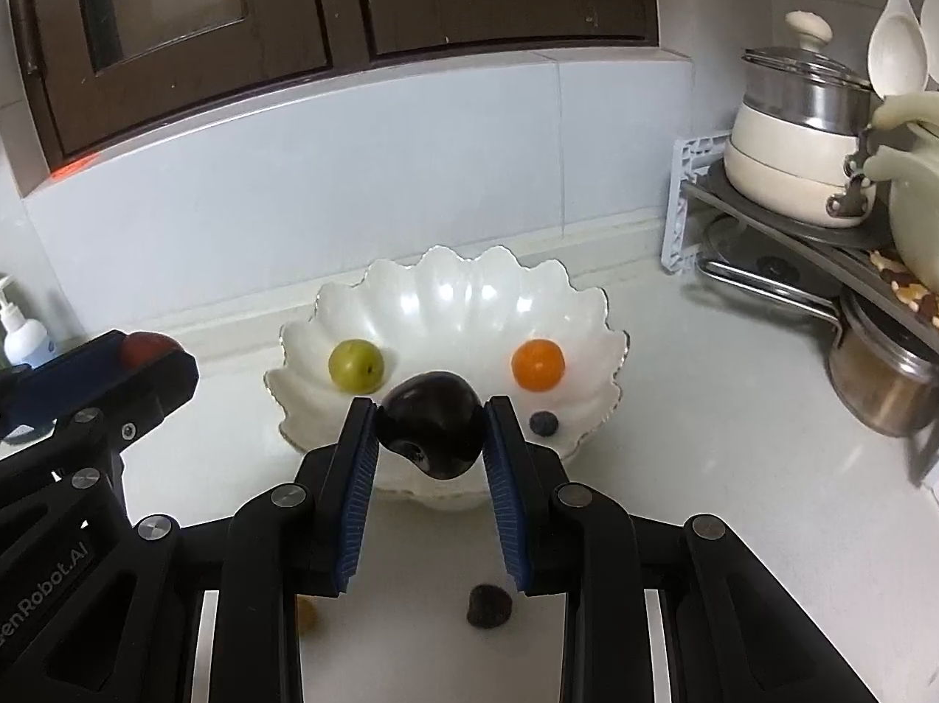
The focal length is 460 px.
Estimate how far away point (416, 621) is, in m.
0.226
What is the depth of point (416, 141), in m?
0.417
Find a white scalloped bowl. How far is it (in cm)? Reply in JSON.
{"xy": [458, 315], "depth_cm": 45.4}
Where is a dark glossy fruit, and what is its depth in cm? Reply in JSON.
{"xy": [429, 421], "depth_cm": 11.2}
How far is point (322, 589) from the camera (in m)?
0.065
